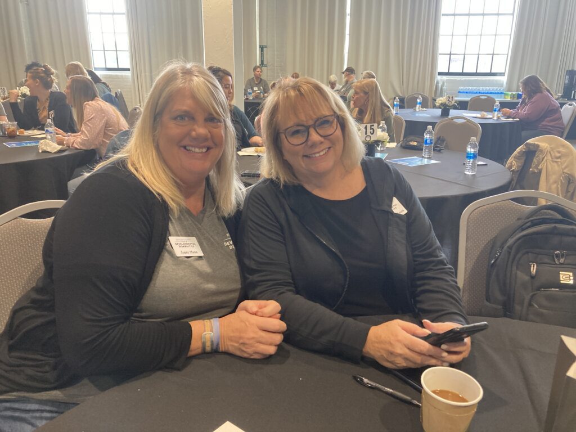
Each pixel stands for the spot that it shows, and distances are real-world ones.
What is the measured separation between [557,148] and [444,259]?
6.14 ft

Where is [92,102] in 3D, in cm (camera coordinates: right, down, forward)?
(-175, -102, 373)

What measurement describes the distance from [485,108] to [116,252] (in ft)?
25.6

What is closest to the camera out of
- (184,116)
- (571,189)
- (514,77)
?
(184,116)

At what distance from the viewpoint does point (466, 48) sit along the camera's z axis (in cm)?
937

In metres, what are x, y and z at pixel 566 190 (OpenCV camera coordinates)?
(1.74, -0.16, 2.61)

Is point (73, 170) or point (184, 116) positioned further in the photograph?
point (73, 170)

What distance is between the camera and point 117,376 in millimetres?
1029

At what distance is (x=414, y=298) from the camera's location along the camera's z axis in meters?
1.32

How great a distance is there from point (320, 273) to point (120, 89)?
32.6ft

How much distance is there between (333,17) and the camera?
9055 mm

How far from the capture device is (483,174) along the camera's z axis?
270 centimetres

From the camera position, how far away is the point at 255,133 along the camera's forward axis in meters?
4.15

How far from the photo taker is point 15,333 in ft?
3.57

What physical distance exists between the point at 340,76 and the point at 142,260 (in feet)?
30.0

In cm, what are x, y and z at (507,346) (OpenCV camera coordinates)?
(52, 31, 99)

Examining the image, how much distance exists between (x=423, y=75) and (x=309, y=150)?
8945 mm

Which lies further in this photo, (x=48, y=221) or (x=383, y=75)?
(x=383, y=75)

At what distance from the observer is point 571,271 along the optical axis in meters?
1.28

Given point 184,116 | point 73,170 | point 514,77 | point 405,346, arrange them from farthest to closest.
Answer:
point 514,77 → point 73,170 → point 184,116 → point 405,346

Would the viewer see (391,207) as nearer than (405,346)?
No

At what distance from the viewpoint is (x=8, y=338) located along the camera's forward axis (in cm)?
110

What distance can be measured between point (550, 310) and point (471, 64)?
962 cm
